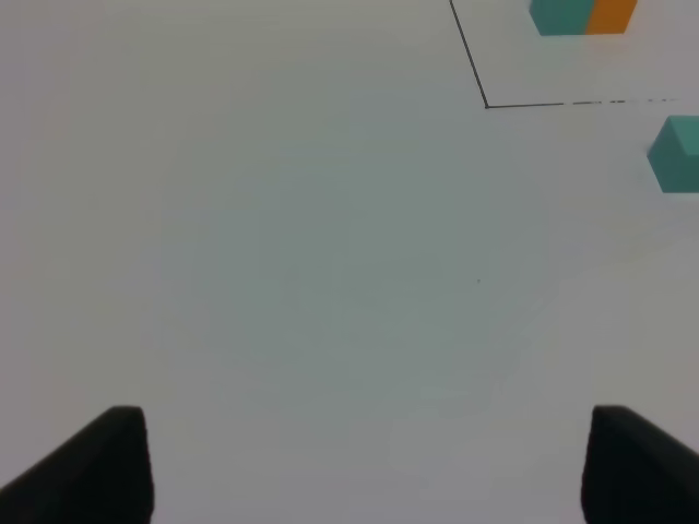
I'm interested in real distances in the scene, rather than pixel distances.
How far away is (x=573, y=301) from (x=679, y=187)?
0.145 meters

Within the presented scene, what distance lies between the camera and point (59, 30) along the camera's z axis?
1.897ft

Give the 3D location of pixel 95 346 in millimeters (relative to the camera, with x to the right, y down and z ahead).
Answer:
(-150, 46, 385)

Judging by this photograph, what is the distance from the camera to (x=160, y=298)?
409 mm

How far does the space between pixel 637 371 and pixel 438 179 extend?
7.47 inches

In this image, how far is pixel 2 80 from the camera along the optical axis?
53.3 cm

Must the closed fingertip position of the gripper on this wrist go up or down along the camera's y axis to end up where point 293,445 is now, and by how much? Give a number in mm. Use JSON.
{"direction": "down", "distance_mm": 65}

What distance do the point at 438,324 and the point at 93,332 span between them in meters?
0.205

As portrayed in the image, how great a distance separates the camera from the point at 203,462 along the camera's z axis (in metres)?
0.344

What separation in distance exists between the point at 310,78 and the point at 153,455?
33.8cm

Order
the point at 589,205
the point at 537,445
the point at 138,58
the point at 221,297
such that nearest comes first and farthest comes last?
the point at 537,445
the point at 221,297
the point at 589,205
the point at 138,58

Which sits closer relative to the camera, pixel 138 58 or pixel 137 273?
pixel 137 273

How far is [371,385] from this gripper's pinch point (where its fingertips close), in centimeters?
25.7

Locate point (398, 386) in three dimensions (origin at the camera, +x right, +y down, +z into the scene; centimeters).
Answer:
(2.4, 6.9, 37.8)

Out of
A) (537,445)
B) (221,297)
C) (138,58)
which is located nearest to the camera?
(537,445)

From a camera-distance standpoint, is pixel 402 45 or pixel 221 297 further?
pixel 402 45

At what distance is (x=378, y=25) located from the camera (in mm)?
607

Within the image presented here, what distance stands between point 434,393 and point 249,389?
0.104 meters

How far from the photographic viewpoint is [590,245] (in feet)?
1.496

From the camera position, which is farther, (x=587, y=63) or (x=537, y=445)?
(x=587, y=63)

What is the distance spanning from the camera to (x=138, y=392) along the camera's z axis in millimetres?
368

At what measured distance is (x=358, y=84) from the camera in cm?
55.4

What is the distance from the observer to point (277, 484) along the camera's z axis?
0.339 meters

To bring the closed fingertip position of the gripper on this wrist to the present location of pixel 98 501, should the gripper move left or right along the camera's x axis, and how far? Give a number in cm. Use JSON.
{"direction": "left", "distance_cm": 4.4}

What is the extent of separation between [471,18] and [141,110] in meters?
0.314

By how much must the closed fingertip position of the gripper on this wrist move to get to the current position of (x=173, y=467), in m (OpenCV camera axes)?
(-0.097, 0.073, 0.218)

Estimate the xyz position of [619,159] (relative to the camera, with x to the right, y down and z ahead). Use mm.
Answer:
(203, -81, 512)
